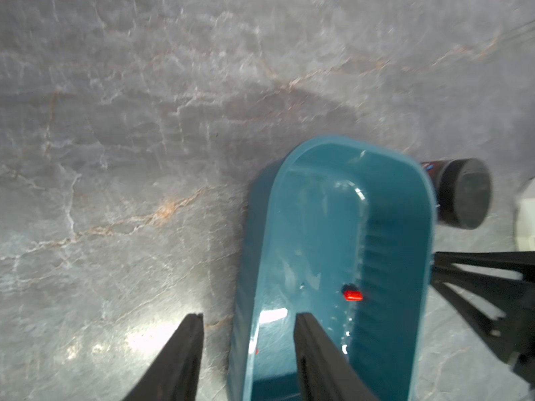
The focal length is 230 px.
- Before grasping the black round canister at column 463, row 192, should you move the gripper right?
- yes
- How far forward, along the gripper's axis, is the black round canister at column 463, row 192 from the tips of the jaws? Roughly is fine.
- roughly 14 cm
